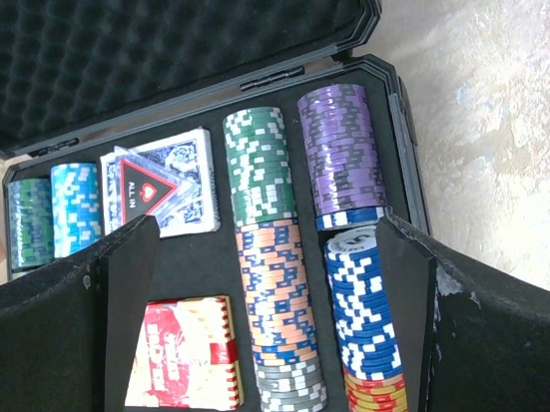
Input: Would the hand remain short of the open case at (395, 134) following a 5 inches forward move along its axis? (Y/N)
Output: N
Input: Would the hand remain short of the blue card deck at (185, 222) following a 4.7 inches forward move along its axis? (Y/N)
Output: N
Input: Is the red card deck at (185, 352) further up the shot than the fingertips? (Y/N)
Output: N
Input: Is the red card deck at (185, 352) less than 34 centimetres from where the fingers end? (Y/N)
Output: Y
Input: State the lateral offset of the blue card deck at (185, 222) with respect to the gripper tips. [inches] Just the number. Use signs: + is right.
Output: -2.1
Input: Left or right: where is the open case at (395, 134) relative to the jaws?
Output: right
